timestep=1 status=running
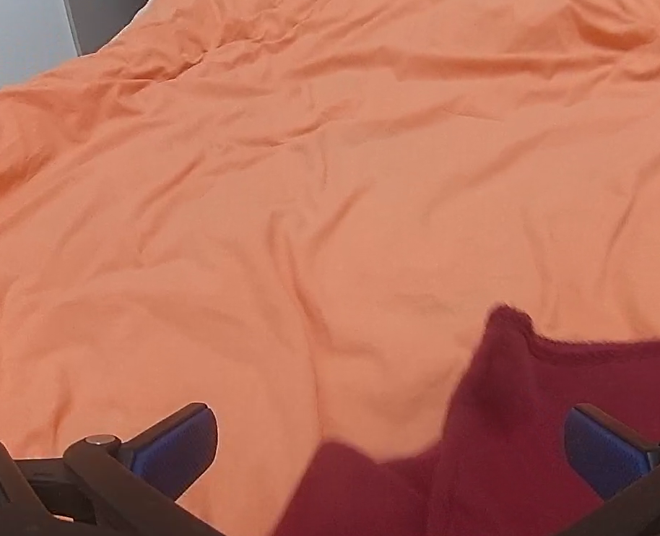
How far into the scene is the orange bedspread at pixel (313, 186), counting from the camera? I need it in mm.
roughly 515 millimeters
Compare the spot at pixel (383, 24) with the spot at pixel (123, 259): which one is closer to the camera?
the spot at pixel (123, 259)
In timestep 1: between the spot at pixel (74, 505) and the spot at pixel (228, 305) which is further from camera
the spot at pixel (228, 305)
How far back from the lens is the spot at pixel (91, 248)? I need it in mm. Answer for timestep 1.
roughly 473 millimeters
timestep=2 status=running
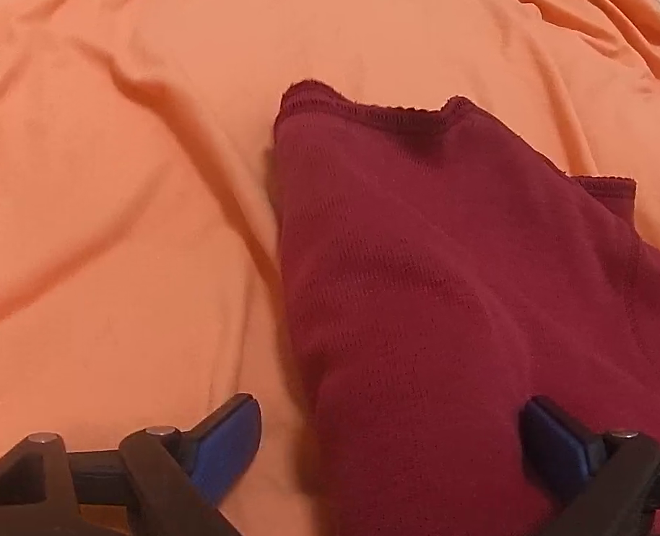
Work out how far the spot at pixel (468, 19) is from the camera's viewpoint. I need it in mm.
roughly 430 millimeters
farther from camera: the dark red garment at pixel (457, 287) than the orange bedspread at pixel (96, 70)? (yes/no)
no
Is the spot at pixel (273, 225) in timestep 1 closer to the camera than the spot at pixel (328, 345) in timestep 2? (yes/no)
no
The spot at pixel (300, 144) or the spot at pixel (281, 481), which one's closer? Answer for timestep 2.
the spot at pixel (281, 481)
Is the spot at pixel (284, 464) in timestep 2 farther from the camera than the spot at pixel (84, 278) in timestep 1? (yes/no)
no
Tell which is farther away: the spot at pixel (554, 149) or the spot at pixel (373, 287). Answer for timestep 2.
the spot at pixel (554, 149)
